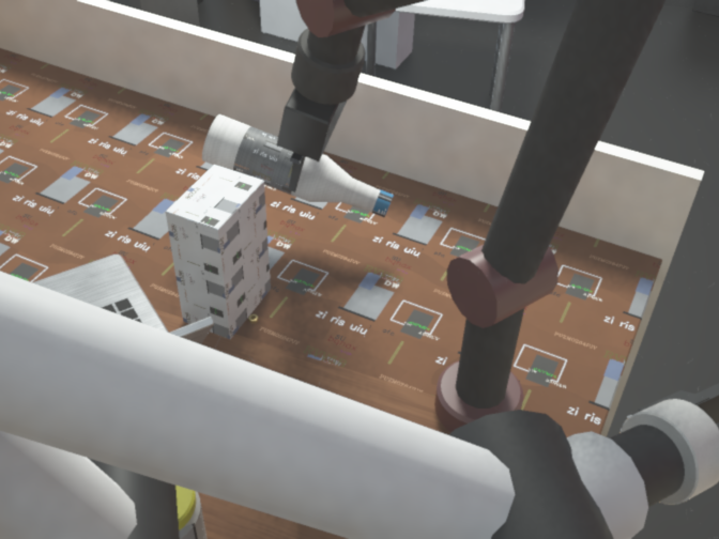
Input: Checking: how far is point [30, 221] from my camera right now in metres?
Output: 1.128 meters
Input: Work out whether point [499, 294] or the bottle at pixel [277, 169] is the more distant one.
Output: the bottle at pixel [277, 169]
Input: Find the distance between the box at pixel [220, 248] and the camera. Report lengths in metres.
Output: 0.892 meters
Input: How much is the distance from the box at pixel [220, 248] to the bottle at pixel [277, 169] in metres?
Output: 0.170 meters
